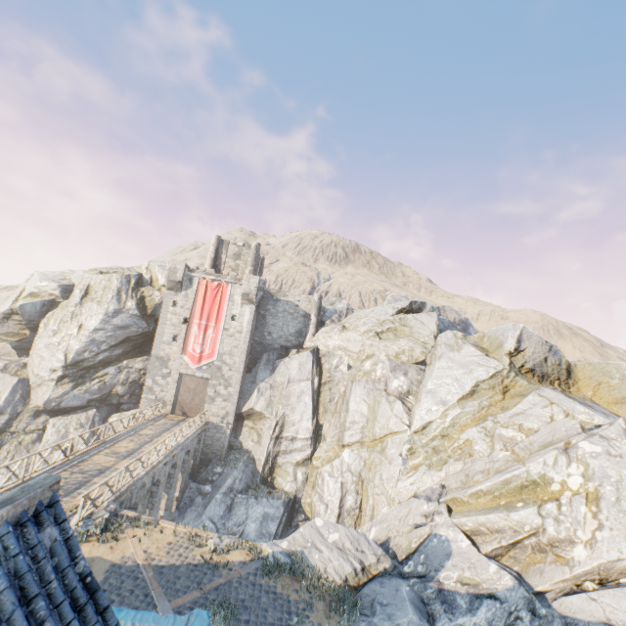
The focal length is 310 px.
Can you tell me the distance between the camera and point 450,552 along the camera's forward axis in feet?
38.8

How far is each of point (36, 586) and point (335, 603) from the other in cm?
1124

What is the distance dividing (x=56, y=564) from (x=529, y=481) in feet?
50.9

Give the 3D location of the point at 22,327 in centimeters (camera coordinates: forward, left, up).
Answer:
(3434, 3193, -156)

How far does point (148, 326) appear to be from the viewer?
3225cm

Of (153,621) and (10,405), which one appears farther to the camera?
(10,405)

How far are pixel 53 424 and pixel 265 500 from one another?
818 inches

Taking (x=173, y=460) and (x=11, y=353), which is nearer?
(x=173, y=460)

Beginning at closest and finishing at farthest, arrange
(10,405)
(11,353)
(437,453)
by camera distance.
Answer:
(437,453) → (10,405) → (11,353)

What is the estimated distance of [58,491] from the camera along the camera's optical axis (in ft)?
10.8

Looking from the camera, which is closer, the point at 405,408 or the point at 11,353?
the point at 405,408

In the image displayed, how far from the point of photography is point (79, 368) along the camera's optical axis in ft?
97.9

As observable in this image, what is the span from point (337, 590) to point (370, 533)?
19.0 ft

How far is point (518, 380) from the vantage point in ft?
66.1

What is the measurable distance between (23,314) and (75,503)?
93.7 ft

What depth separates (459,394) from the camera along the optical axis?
67.7 feet

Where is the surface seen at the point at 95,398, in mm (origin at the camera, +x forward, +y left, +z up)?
(30188, 20990, -8254)

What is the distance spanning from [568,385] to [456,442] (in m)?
9.66

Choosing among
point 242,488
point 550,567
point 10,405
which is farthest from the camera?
point 10,405

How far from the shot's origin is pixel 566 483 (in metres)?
12.0

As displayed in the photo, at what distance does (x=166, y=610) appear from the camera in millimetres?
9234

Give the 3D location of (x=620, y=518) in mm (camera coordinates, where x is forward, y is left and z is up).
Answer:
(10219, -10043, -6722)

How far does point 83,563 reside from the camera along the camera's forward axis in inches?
124
